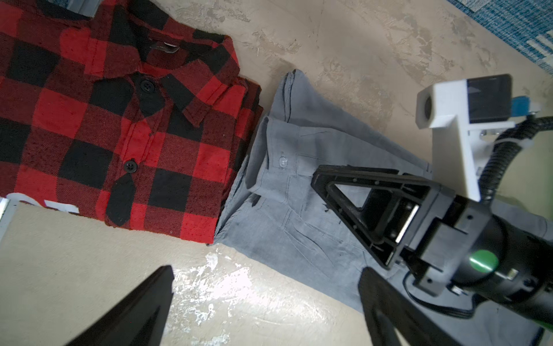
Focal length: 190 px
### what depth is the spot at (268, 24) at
29.0 cm.

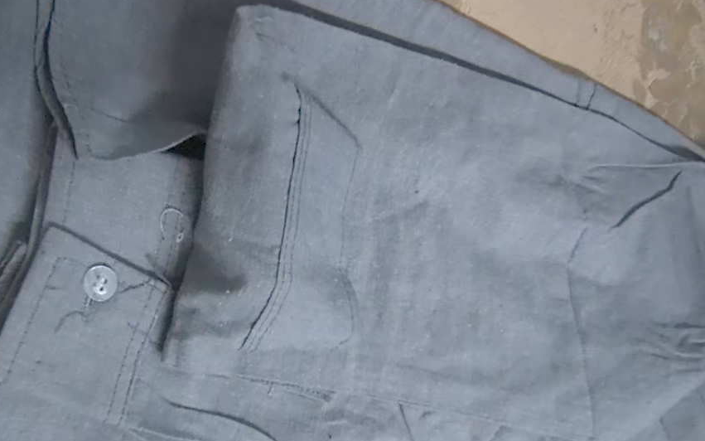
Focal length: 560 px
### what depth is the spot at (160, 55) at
20.8 cm.

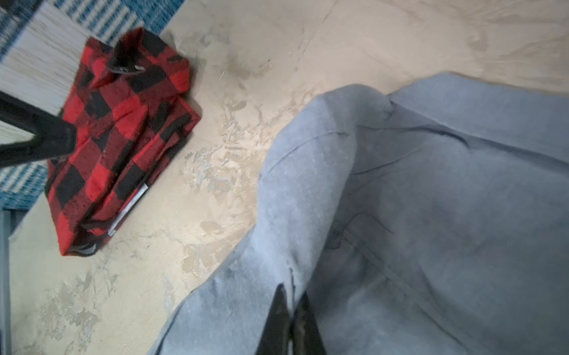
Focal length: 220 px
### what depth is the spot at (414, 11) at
18.0 cm.

